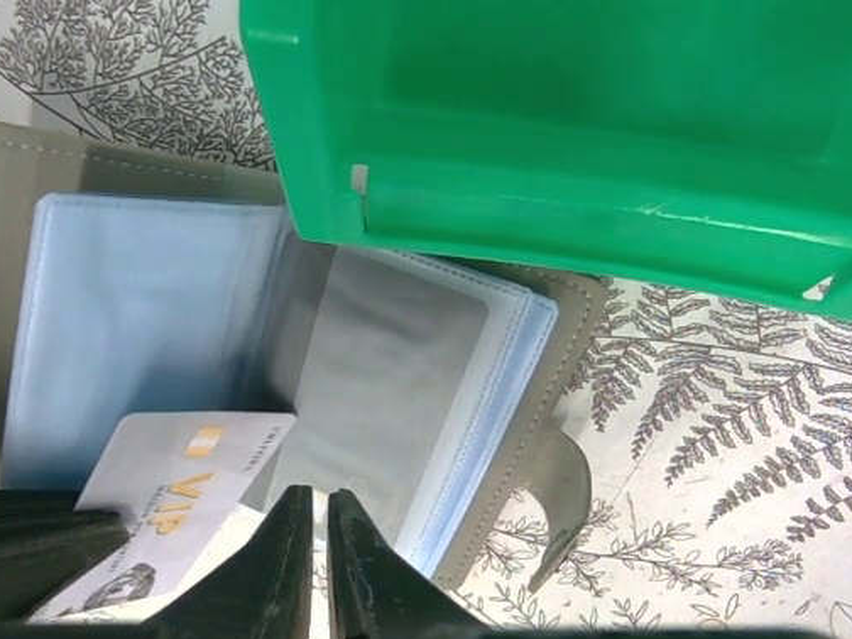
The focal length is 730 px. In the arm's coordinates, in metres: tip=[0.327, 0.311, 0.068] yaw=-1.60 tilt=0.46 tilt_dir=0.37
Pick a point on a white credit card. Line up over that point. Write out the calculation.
White credit card: pixel (183, 460)
Where the gripper would land: (360, 394)
Gap right in the picture ≈ -0.043 m
Gap up in the picture ≈ -0.012 m
Picture right, in the arm's axes = (cos(yaw), sin(yaw)) = (cos(-1.60), sin(-1.60)) = (-0.029, -1.000)
Picture up, in the arm's axes = (-sin(yaw), cos(yaw)) = (1.000, -0.029)
Move = gap right * picture right + gap up * picture up = -0.043 * (-0.029, -1.000) + (-0.012) * (1.000, -0.029) = (-0.011, 0.043) m
Target = tip + move = (0.327, 0.311) + (-0.011, 0.043) = (0.316, 0.354) m
Distance to move = sqrt((-0.011)^2 + 0.043^2) = 0.044 m
Lined up to begin with (within 0.02 m)? 0.044 >= 0.02, so no
